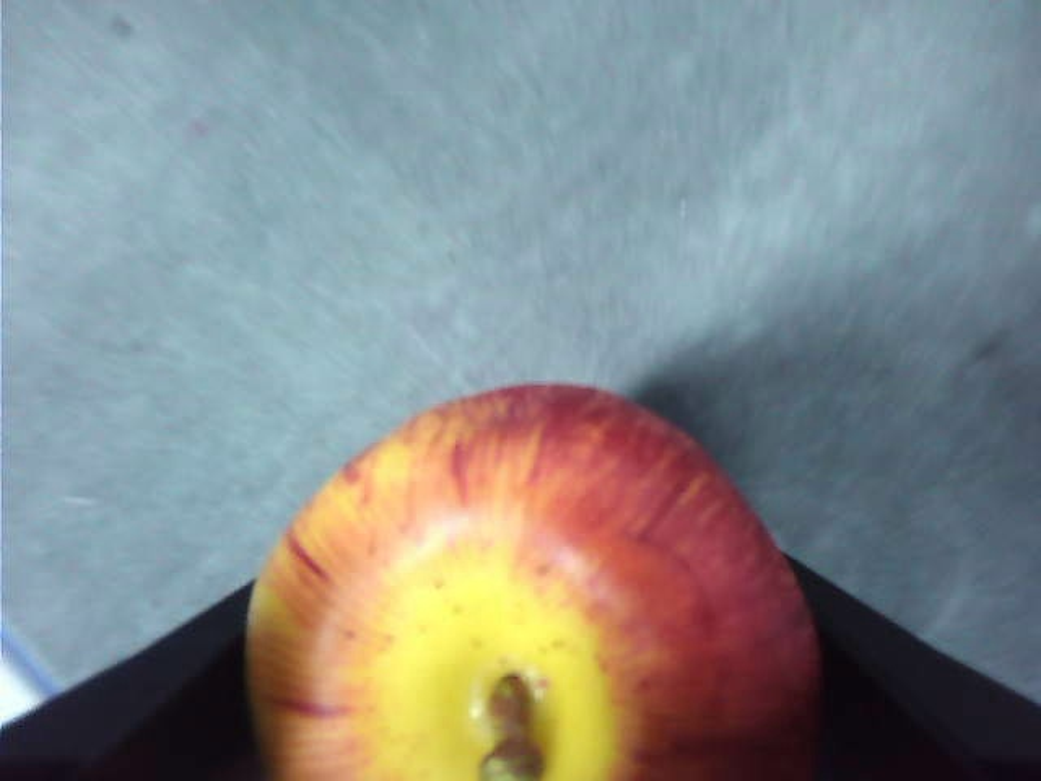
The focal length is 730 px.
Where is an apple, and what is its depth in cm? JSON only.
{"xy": [532, 589], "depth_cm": 7.7}
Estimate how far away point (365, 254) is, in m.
0.22
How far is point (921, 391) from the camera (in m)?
0.21
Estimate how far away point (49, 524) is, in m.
0.22
